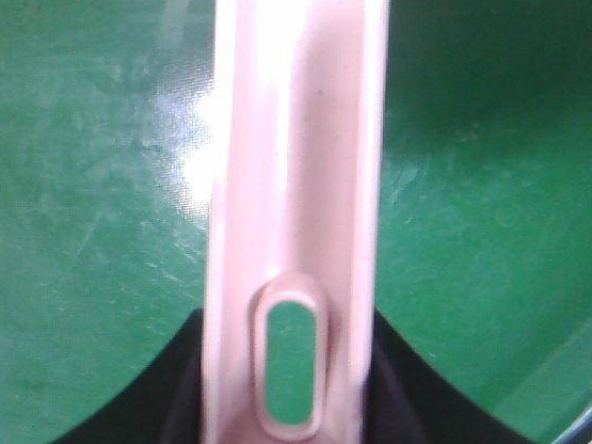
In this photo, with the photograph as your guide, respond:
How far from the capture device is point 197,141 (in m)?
0.202

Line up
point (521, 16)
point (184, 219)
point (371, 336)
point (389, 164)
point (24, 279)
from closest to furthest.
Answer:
point (371, 336) < point (521, 16) < point (389, 164) < point (184, 219) < point (24, 279)

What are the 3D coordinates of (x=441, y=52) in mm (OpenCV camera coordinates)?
(48, -56, 177)

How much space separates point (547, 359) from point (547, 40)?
0.127 meters

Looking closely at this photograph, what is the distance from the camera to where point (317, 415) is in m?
0.107

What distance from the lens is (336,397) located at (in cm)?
8.1

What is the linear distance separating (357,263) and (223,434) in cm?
4.3

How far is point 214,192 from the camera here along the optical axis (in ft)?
0.343

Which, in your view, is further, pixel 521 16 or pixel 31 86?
pixel 31 86

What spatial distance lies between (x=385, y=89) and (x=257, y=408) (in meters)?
0.134

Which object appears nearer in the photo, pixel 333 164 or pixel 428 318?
pixel 333 164

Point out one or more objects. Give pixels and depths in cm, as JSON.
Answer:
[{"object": "slotted pink bar", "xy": [297, 170], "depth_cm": 11.9}]

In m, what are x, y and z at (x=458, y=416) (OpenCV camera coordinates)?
(0.022, 0.026, 0.073)

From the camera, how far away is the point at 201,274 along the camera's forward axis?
0.754 ft

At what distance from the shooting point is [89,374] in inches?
10.37

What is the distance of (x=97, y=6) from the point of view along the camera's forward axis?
18.6 centimetres

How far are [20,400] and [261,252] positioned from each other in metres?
0.231

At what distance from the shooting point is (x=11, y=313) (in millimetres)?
254
